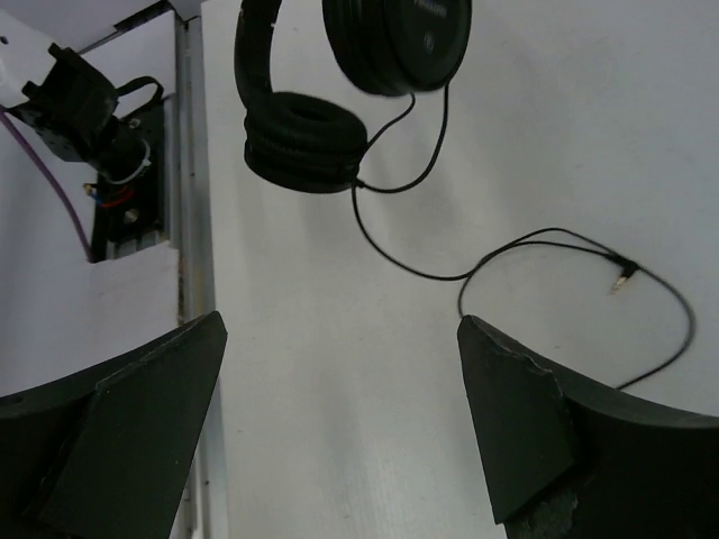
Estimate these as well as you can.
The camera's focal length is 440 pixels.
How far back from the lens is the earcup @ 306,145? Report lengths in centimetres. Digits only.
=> 22.3
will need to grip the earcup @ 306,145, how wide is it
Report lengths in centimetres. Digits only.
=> 6.3
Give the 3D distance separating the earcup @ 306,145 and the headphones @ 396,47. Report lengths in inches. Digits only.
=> 2.7
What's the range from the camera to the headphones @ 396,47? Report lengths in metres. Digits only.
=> 0.176
